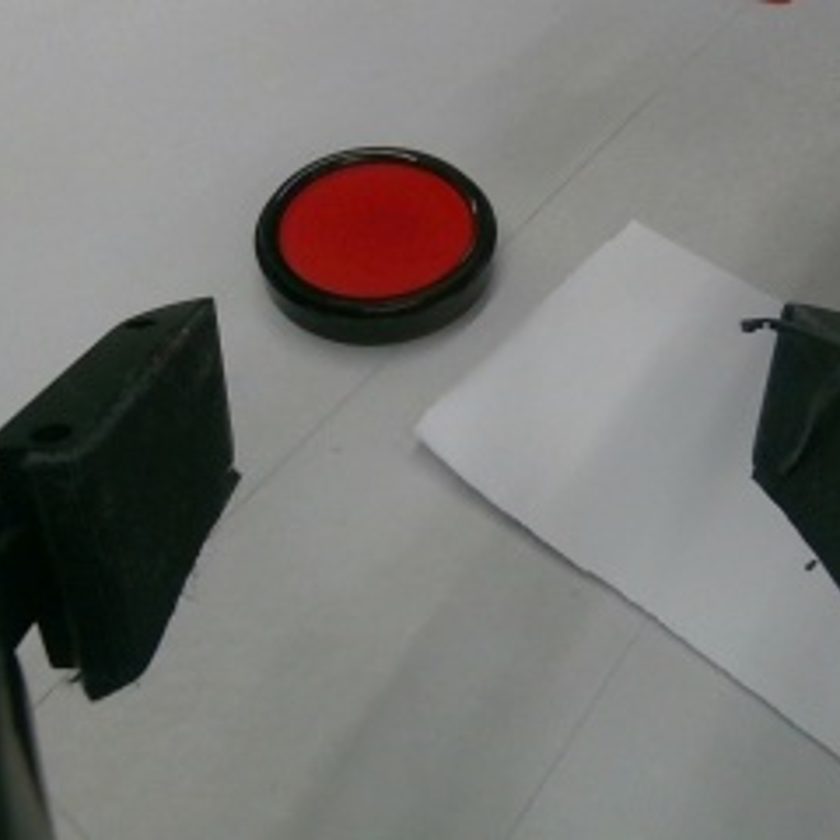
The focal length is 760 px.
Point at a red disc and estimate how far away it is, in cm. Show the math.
Location: (376, 222)
Opposite edges: (281, 231), (474, 231)
Size in pixels = 474 - 281 = 193 px
Actual size ≈ 5.5 cm
Depth = focal length × actual size / size in pixels = 760 × 5.5 / 193 = 21.7 cm
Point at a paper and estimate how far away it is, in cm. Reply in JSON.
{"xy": [596, 425], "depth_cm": 19.5}
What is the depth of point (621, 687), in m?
0.16
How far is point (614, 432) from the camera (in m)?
0.19
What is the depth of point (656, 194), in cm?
24.3
